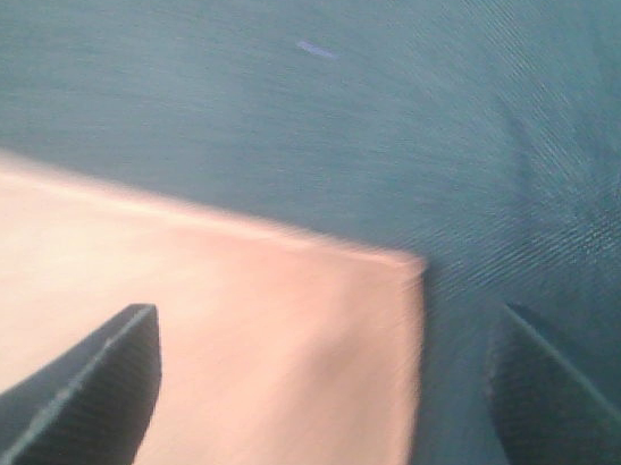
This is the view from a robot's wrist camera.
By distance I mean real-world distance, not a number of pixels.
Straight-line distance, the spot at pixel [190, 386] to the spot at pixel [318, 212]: 86 millimeters.
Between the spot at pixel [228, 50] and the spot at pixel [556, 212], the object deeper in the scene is the spot at pixel [228, 50].
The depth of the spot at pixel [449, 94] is 245 millimeters.
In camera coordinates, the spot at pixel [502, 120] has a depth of 238 millimeters.
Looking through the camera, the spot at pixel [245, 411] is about 222 millimeters away.
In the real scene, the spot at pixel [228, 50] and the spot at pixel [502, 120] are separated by 131 millimeters, point to point.
